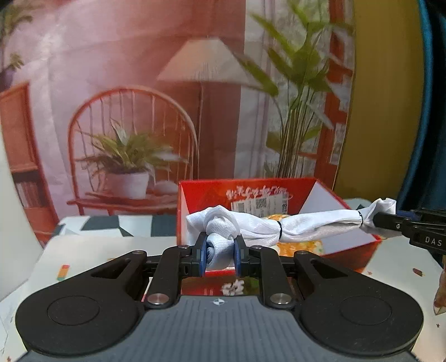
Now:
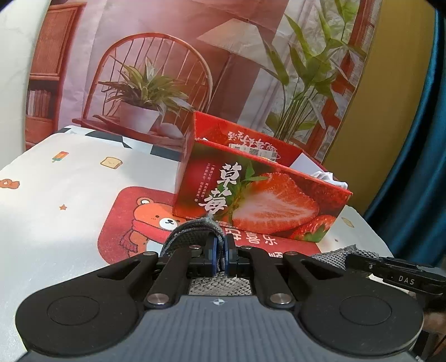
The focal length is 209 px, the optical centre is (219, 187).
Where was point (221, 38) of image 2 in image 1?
[183, 68]
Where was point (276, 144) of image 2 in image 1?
[285, 183]
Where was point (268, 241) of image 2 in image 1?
hidden
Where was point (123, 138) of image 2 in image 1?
[119, 219]
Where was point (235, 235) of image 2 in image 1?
hidden
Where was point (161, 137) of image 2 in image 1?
[160, 197]
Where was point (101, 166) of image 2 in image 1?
hidden
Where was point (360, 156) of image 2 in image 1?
[377, 145]
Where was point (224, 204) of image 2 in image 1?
hidden
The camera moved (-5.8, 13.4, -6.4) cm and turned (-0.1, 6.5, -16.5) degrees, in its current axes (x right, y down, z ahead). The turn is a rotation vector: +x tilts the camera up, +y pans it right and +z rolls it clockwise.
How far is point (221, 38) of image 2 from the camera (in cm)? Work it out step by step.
Match in image 1: (183, 68)
Lens distortion: too large to triangulate
Depth ≈ 52.1 cm
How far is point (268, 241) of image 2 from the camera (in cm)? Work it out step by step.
Match in image 1: hidden, so can't triangulate
Depth ≈ 34.2 cm
